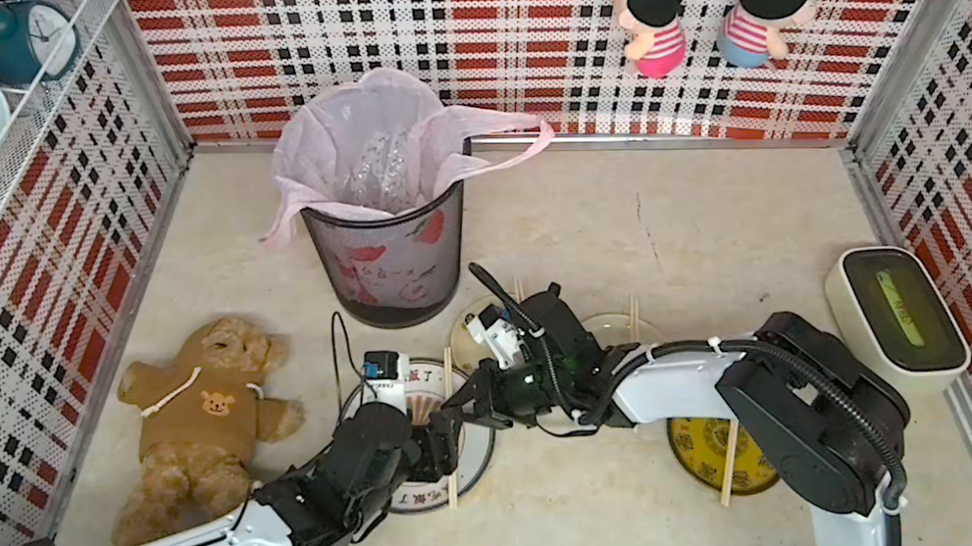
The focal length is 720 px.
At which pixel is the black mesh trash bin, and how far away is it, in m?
(402, 270), 0.893 m
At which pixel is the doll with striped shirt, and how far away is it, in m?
(750, 35), 1.006 m
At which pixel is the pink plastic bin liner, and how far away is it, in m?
(375, 145), 0.982 m
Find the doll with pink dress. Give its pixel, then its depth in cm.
(652, 27), 98.8 cm
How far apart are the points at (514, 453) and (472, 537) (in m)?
0.114
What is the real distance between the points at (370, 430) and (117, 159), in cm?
69.2
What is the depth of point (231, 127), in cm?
126.6
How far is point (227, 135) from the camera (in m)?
1.281
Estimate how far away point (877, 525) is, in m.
0.558
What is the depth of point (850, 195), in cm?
118.4
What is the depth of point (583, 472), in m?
0.880
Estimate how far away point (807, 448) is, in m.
0.505
